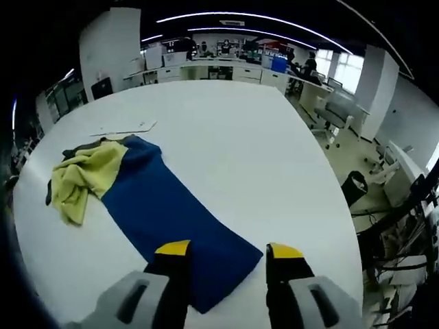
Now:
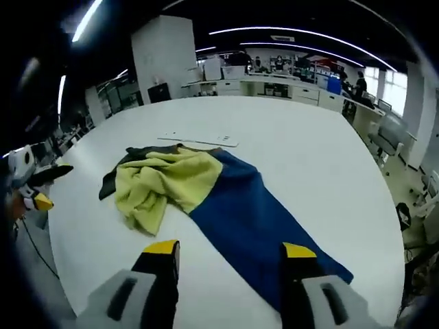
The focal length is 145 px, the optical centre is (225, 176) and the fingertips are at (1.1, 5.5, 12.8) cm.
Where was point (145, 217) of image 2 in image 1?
[72, 210]
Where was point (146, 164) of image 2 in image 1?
[71, 162]
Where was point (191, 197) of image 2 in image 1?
[102, 184]
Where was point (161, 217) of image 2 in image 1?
[84, 207]
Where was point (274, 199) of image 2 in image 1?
[171, 175]
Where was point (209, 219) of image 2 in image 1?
[115, 202]
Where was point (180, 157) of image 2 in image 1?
[96, 150]
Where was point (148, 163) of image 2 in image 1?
[72, 161]
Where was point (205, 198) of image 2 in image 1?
[113, 183]
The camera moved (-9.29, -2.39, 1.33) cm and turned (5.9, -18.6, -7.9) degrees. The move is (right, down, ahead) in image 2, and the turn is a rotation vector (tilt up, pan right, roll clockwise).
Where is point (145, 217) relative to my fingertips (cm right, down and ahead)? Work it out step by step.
Match in image 1: (72, 210)
Lens distortion: too large to triangulate
Depth by eye ≈ 20.0 cm
Right of the camera ≈ -13.0 cm
Down from the camera ≈ 6.6 cm
From the fingertips = (right, down, depth) − fingertips = (-13.0, 6.6, 20.0) − (1.1, 5.5, 12.8) = (-14.1, 1.1, 7.2) cm
If I closed now, would that point be between the fingertips? no
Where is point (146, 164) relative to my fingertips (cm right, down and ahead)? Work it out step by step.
Match in image 1: (71, 162)
Lens distortion: too large to triangulate
Depth by eye ≈ 25.3 cm
Right of the camera ≈ -15.6 cm
Down from the camera ≈ -2.3 cm
From the fingertips = (right, down, depth) − fingertips = (-15.6, -2.3, 25.3) − (1.1, 5.5, 12.8) = (-16.7, -7.8, 12.5) cm
If I closed now, would that point be between the fingertips? no
